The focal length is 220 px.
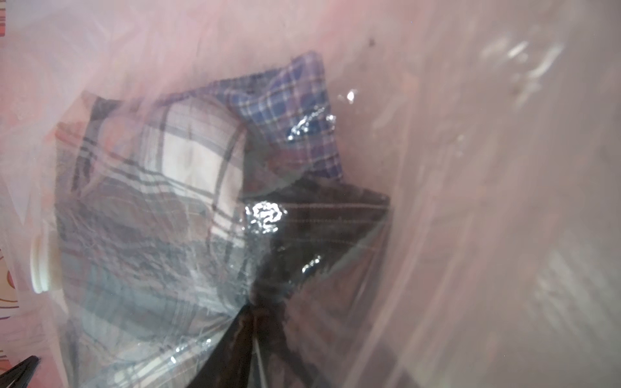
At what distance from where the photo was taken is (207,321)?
100 millimetres

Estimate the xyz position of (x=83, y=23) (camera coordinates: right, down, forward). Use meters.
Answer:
(-0.184, -0.133, 0.182)

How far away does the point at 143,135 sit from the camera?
0.087 meters

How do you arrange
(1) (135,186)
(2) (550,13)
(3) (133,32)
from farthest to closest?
(3) (133,32) → (1) (135,186) → (2) (550,13)

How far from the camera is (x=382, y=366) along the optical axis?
64 millimetres

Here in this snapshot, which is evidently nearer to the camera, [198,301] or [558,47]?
[558,47]

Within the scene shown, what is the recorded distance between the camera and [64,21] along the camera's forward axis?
0.656 ft

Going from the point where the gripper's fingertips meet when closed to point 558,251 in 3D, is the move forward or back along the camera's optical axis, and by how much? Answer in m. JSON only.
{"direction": "back", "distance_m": 0.033}

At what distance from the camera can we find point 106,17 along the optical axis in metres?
0.163

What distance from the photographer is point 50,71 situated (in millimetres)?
231

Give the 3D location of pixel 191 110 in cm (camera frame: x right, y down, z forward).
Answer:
(-4.1, -2.8, 7.9)

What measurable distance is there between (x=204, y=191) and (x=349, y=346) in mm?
82

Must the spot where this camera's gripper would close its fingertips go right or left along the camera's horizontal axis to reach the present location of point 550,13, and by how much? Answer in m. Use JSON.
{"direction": "right", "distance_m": 0.064}

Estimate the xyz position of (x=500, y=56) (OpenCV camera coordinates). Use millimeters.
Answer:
(56, -36, 61)

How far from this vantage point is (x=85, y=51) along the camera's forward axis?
0.612ft

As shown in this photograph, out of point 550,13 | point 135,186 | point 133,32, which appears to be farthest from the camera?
point 133,32

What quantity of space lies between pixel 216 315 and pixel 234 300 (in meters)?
0.014

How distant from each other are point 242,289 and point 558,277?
0.344 ft

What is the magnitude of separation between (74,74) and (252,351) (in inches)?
11.01

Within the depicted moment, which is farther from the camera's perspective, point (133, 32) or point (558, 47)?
point (133, 32)

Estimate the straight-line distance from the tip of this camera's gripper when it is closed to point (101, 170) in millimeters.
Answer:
111

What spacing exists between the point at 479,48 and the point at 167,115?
10.5 centimetres

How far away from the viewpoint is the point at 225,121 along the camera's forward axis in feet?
0.253

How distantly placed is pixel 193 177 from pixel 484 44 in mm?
101

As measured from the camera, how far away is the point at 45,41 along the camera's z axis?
22.8 cm

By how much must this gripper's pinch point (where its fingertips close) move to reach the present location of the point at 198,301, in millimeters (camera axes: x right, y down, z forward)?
(-48, -5, 4)

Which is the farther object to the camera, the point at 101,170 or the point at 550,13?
the point at 101,170
